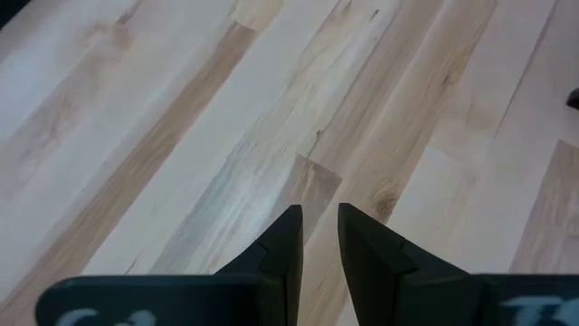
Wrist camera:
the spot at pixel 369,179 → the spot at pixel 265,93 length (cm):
11.4
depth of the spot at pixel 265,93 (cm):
25.4
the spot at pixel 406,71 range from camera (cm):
25.4
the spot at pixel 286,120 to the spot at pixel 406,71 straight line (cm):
11.4
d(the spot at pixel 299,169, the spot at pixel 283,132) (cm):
3.5
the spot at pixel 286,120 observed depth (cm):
24.5
